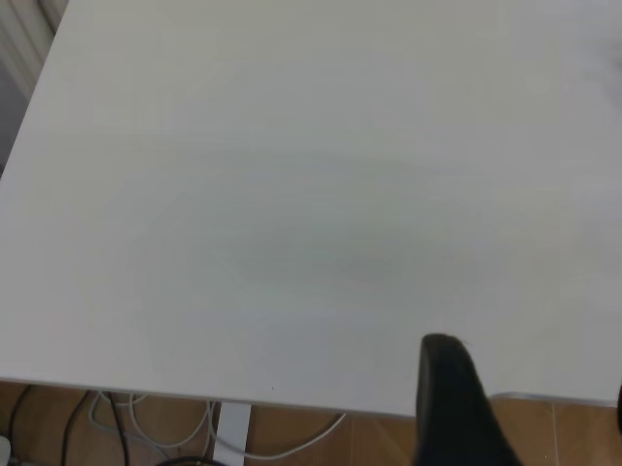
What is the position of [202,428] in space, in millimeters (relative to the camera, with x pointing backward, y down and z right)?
(-1256, 397, -241)

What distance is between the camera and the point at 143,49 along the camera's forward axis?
0.59 meters

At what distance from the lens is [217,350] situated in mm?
453

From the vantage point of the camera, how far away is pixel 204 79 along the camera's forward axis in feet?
1.89

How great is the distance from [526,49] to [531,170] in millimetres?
141

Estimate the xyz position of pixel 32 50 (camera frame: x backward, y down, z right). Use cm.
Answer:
(-67.0, -21.1, -31.7)

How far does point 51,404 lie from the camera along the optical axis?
1285 mm

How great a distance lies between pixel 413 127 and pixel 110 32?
0.32 m

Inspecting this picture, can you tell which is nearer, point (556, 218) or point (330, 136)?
point (556, 218)

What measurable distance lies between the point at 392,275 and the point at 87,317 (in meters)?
0.24

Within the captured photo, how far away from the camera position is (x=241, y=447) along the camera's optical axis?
123.7 centimetres

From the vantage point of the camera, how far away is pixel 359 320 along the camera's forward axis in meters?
0.46

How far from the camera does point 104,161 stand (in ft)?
1.75

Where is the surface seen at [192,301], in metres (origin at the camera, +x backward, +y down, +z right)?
(-0.472, 0.049, -0.099)

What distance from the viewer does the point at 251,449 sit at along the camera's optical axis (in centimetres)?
124.1

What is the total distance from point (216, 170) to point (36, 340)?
0.654 ft

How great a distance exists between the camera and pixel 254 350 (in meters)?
0.45

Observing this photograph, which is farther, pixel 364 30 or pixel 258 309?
pixel 364 30

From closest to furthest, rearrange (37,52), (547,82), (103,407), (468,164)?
(468,164)
(547,82)
(37,52)
(103,407)

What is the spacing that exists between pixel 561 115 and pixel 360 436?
0.88 m

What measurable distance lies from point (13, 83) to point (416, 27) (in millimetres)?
475

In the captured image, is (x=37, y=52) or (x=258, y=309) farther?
(x=37, y=52)

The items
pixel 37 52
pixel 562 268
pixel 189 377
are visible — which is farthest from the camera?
pixel 37 52
